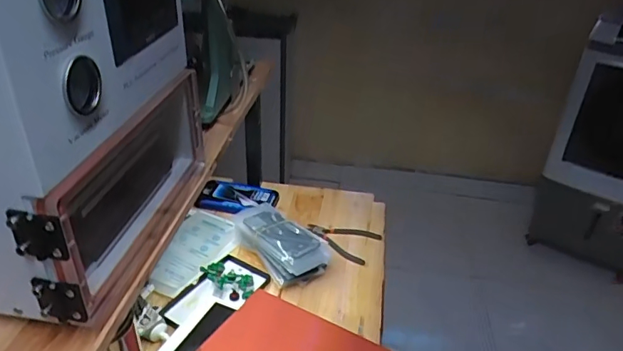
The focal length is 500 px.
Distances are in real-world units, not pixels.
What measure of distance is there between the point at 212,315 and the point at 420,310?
5.413 ft

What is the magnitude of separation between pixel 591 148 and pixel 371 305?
0.999 meters

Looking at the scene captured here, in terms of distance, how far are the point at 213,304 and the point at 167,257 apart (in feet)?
0.520

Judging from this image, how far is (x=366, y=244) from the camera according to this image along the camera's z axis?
955mm

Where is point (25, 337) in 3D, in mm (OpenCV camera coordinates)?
(-242, 137, 419)

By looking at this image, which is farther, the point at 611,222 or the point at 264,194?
the point at 611,222

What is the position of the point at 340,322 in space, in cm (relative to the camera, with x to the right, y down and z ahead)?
(4.8, 24.1, 81.9)

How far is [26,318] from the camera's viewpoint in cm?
42.0

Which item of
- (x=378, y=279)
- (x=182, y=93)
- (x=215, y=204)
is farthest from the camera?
(x=215, y=204)

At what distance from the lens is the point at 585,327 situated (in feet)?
5.918

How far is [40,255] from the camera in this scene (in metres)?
0.365

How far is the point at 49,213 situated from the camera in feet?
1.168

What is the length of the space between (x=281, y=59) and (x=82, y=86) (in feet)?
4.075

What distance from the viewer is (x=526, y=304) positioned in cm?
184.0

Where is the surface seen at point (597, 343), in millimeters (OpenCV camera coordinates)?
(1043, 612, 1809)

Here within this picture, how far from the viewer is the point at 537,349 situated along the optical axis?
188.1 cm

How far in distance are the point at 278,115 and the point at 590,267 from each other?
4.011ft

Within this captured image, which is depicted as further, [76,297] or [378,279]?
[378,279]

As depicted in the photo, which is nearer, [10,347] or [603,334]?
[10,347]

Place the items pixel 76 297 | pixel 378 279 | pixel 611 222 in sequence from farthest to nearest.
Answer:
1. pixel 611 222
2. pixel 378 279
3. pixel 76 297

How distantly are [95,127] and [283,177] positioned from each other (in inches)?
70.69

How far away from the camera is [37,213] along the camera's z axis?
0.353 m

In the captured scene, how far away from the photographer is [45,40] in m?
0.326
